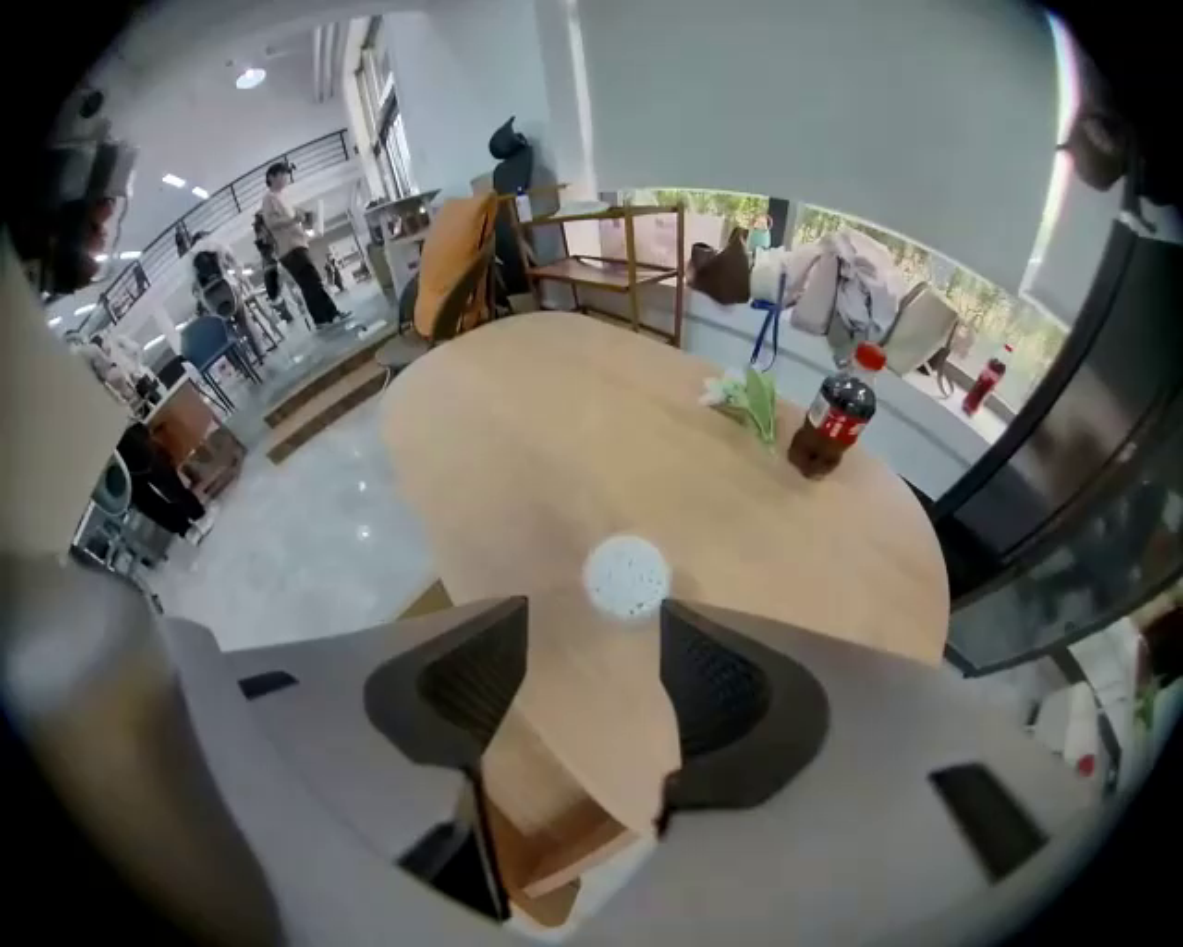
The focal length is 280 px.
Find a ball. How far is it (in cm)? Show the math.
Pixel: (629, 576)
Endpoints: (608, 616), (646, 540)
Apparent span = √((646 − 608)² + (616 − 540)²) = 85 px
Physical span ≈ 5.6 cm
Depth = focal length × physical span ÷ apparent span = 280 × 5.6 ÷ 85 = 18.4 cm
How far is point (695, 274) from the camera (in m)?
0.86
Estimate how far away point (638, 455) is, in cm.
32.9
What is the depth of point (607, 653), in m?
0.20
